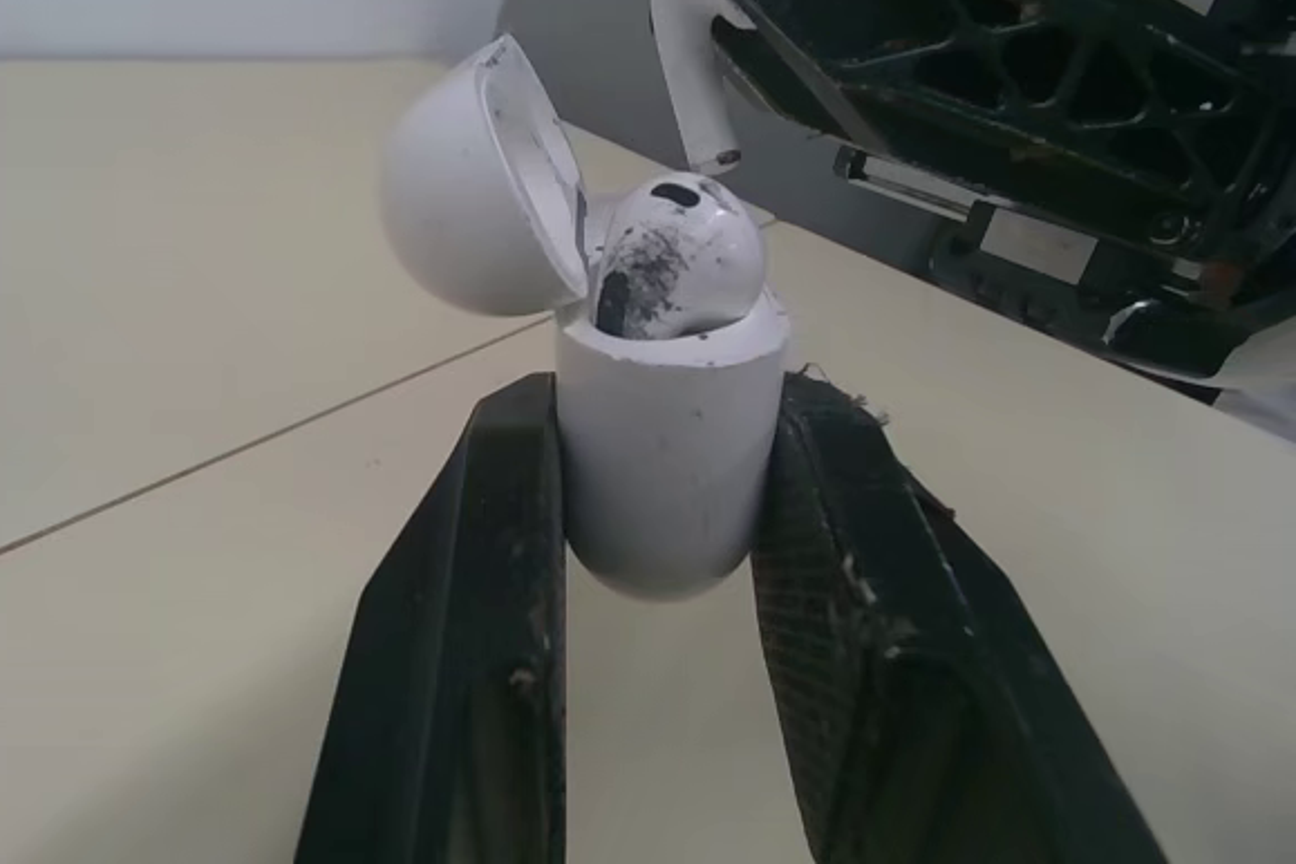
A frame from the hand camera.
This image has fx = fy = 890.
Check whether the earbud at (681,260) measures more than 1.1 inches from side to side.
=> no
